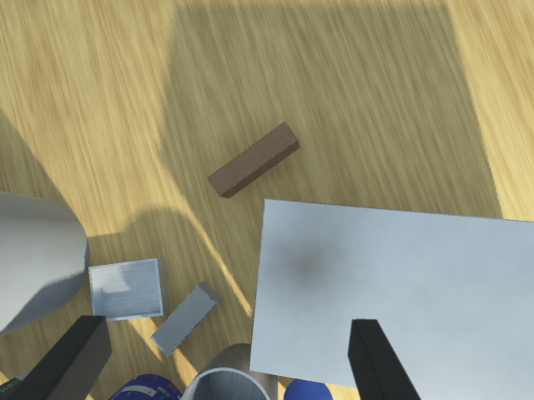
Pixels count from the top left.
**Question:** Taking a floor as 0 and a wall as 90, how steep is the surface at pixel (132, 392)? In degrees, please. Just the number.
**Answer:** 90

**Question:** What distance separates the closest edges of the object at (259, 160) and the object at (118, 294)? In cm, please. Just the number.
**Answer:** 8.7

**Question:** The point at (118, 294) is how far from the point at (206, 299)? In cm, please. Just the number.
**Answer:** 9.9

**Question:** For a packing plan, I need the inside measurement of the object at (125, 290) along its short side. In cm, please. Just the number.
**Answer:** 4.9

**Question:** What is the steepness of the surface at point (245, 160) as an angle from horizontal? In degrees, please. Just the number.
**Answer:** 0

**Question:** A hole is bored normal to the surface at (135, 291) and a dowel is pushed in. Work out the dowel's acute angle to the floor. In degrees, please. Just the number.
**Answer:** 90

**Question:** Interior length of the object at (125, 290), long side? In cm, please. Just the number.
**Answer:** 6.7

